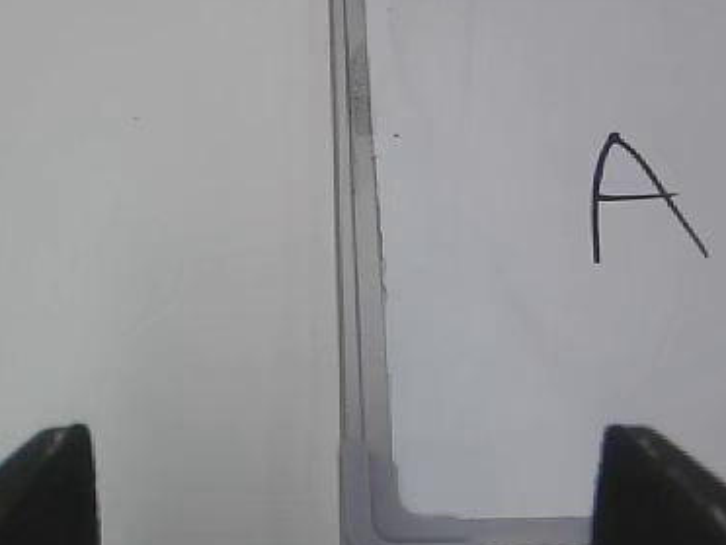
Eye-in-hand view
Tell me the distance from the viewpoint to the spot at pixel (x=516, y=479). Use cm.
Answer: About 36.5 centimeters
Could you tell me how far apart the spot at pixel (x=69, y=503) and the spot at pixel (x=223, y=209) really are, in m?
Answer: About 0.344 meters
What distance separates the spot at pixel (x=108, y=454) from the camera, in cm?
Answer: About 37.6 centimeters
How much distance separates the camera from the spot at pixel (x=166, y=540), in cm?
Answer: About 35.5 centimeters
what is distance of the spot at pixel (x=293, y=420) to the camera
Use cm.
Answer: About 38.2 centimeters
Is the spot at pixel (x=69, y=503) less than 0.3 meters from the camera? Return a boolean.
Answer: True
